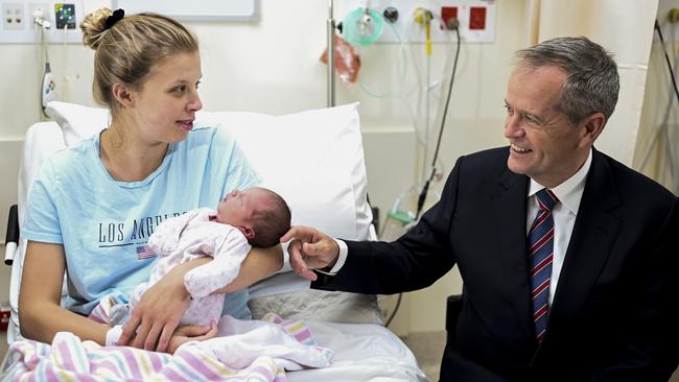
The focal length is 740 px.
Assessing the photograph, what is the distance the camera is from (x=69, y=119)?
80.7 inches

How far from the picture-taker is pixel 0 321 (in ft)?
8.27

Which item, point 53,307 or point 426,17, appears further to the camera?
point 426,17

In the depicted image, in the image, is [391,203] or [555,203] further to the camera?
[391,203]

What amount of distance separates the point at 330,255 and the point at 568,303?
54cm

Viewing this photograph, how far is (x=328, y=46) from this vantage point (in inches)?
94.1

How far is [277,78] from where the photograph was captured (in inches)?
99.3

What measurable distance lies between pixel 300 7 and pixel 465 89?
67 centimetres

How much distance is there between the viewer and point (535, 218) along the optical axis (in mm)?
1667

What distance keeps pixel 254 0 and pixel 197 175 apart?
35.0 inches

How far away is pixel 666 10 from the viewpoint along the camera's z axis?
8.20ft

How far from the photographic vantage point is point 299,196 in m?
2.04

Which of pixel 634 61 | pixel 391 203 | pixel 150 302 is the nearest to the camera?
pixel 150 302

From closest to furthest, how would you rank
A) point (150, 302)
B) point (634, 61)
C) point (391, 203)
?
point (150, 302) < point (634, 61) < point (391, 203)

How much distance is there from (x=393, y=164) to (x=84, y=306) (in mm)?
1281

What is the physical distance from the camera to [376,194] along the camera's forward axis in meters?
2.68

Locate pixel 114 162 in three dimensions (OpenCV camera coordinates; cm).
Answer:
(-53, -7, 172)

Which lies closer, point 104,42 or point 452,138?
point 104,42

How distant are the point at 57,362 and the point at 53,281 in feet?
1.15

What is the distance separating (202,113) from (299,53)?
18.3 inches

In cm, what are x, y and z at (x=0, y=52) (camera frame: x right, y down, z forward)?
(-108, -44, 234)

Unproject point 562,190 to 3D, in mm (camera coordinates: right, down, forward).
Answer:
(492, -1, 1621)

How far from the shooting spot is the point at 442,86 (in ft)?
8.66
